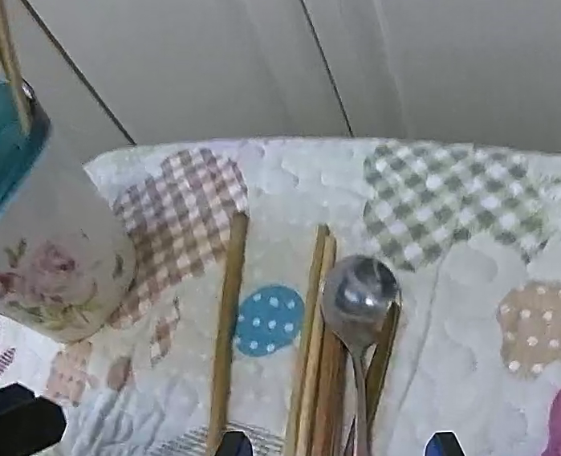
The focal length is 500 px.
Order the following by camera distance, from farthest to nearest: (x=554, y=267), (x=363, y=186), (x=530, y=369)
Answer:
(x=363, y=186)
(x=554, y=267)
(x=530, y=369)

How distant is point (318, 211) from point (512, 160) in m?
0.117

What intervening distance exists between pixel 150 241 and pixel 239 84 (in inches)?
17.45

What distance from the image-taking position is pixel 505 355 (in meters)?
0.197

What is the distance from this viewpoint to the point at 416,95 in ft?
2.002

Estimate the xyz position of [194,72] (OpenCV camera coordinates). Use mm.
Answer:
(-133, -240, 725)

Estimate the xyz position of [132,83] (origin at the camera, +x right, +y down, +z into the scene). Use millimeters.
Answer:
(-252, -250, 792)

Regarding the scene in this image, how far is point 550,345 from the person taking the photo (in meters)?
0.191

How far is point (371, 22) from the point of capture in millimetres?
545

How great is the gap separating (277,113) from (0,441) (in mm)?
657

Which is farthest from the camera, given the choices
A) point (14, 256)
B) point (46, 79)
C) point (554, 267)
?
point (46, 79)

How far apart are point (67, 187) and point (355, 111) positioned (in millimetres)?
495

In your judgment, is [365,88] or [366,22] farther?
[365,88]

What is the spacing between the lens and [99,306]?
295 mm

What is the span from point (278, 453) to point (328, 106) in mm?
559

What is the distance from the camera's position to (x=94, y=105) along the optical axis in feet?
2.806

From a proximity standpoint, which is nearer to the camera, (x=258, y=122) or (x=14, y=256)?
(x=14, y=256)

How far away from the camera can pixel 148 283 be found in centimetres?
30.8

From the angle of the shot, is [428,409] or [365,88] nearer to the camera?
[428,409]

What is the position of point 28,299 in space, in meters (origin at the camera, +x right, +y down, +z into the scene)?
(-0.146, 0.035, 0.257)

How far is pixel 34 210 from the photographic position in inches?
9.33

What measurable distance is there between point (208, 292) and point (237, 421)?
0.083 m

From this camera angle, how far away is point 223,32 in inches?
25.08
